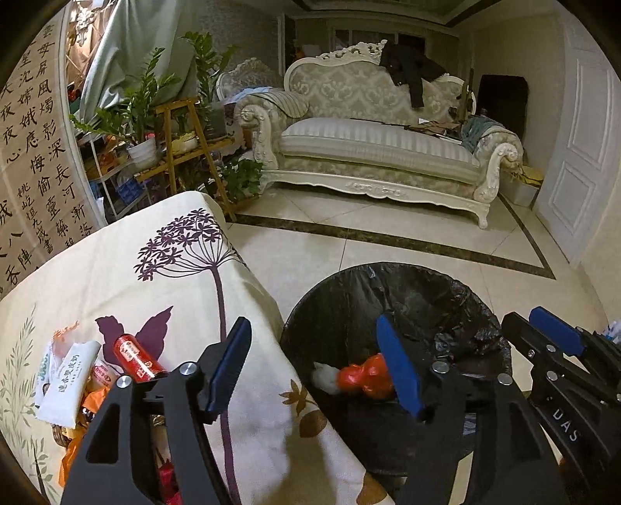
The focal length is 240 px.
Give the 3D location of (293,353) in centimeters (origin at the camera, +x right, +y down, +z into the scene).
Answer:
(-2.1, 9.8, 24.1)

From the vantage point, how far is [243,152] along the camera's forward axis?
237.3 cm

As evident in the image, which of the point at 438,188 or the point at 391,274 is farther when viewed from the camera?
the point at 438,188

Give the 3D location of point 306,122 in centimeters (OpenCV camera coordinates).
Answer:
(-4.7, -89.4, 135.2)

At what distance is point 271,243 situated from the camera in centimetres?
123.0

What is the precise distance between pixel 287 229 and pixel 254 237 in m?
0.19

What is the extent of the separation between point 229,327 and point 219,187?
4.063ft

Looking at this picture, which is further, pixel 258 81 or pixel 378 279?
pixel 258 81

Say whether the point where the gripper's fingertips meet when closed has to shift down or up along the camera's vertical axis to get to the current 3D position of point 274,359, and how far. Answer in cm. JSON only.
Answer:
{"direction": "down", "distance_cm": 2.9}

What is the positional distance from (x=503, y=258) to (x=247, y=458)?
1623 millimetres

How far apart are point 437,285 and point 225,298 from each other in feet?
0.92

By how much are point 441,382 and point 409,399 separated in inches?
0.50

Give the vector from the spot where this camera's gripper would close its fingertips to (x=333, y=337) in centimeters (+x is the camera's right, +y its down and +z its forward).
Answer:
(2.6, 6.4, 16.7)

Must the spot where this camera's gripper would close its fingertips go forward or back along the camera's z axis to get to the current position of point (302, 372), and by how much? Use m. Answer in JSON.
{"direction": "forward", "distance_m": 0.112}

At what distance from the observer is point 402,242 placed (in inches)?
48.88

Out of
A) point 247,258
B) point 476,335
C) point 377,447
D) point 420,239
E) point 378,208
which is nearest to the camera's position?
point 377,447

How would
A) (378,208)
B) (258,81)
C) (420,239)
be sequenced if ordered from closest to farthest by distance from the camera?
(420,239) < (378,208) < (258,81)

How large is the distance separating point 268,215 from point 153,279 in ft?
4.12

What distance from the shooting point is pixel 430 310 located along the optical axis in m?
0.32

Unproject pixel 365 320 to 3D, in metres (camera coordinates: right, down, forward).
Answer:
(0.069, 0.079, 0.306)

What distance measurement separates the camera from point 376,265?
1.059ft

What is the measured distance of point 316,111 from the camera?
1667 mm

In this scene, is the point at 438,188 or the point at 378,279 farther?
the point at 438,188

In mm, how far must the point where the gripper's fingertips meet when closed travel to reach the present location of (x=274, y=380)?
46

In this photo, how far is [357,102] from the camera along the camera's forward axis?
1.56m

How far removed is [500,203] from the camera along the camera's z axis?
5.543ft

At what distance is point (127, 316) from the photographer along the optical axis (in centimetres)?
16.4
